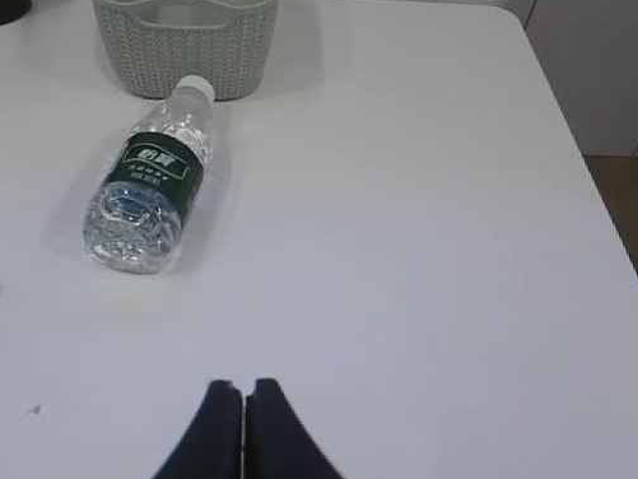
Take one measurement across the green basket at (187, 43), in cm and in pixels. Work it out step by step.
True size ~ 13.9 cm
Edges: (102, 43), (270, 43)
Apparent size = 270 - 102 = 168 px
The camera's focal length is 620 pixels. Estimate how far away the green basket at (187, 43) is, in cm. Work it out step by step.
Depth = focal length * true size / apparent size = 620 * 13.9 / 168 = 51.3 cm
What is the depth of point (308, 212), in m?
0.469
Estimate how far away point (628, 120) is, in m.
1.466
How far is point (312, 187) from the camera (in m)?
0.486
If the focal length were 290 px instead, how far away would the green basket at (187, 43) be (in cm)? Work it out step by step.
Depth = focal length * true size / apparent size = 290 * 13.9 / 168 = 24.0 cm
